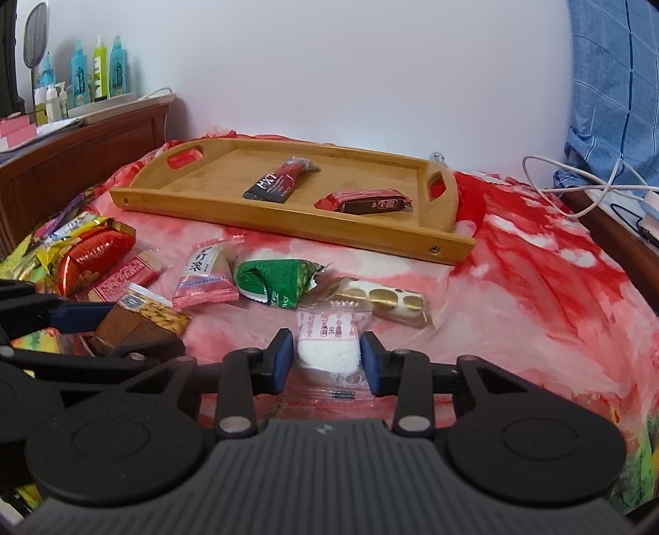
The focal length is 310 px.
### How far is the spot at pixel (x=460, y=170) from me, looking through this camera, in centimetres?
61.4 cm

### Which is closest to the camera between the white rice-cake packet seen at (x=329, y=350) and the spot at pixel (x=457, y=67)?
the white rice-cake packet seen at (x=329, y=350)

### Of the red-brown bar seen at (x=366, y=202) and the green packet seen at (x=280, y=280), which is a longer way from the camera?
the red-brown bar

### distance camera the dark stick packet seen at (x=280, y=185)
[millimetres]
303 mm

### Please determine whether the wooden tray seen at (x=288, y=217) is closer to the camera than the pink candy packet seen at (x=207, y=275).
no

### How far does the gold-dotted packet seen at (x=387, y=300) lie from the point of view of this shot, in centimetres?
17.9 cm

